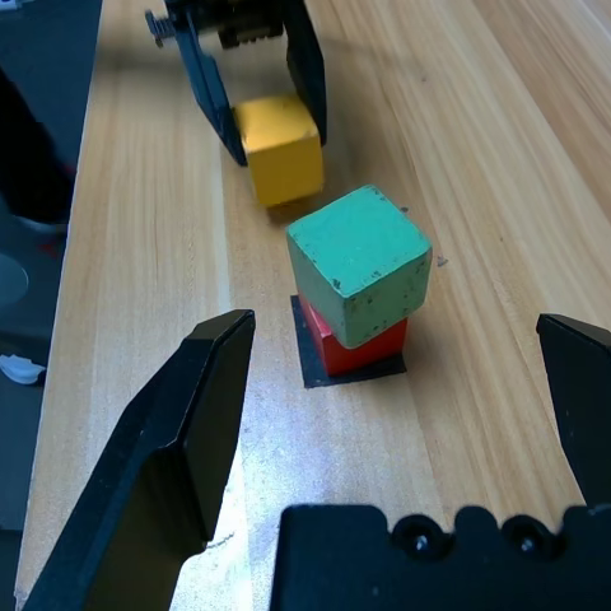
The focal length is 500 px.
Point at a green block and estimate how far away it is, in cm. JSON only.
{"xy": [359, 255], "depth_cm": 18.4}
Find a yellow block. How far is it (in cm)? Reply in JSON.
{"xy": [278, 127], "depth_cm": 26.8}
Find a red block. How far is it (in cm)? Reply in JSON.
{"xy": [340, 359], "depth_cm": 23.5}
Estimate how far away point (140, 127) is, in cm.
35.1
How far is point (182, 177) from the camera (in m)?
0.324
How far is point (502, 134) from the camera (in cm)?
34.1
